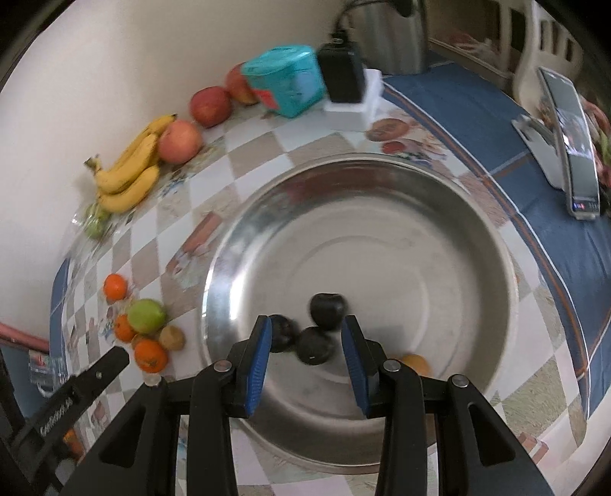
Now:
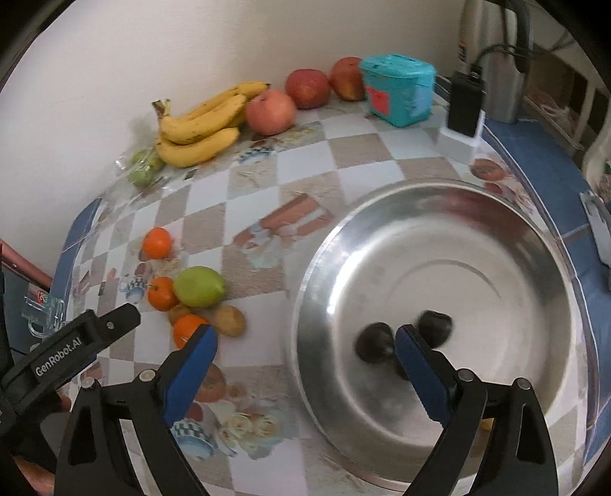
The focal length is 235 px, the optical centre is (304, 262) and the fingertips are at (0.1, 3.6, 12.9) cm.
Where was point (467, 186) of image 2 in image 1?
[347, 157]
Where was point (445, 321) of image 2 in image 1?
[336, 301]
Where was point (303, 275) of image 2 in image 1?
[204, 291]
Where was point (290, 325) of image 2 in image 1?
[200, 335]
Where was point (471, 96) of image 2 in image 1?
[341, 63]
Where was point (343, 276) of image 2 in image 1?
[240, 280]
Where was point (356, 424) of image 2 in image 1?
[273, 414]
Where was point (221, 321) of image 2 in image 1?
[163, 340]
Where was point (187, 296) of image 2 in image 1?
[138, 326]
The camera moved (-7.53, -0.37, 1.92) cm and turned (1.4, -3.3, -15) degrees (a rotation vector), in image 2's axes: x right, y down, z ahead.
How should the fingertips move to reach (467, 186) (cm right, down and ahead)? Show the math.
In image 1: (347, 157)
Lens distortion: too large to triangulate
Estimated depth: about 15.8 cm
Right of the camera: about 14.0 cm
Down from the camera: about -6.6 cm
From the fingertips = (right, down, depth) - fingertips = (14.0, -6.6, 15.8) - (0.1, 3.6, 12.9) = (13.9, -10.2, 2.9) cm
Would the fingertips close on that exact spot? no
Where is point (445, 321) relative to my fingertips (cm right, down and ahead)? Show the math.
In image 1: (336, 301)
Lens distortion: too large to triangulate
Estimated depth: about 13.3 cm
Right of the camera: about 9.5 cm
Down from the camera: about 3.9 cm
From the fingertips = (right, down, depth) - fingertips = (9.5, 3.9, 13.3) - (0.1, 3.6, 12.9) = (9.4, 0.3, 0.4) cm
Would the fingertips close on that exact spot? no
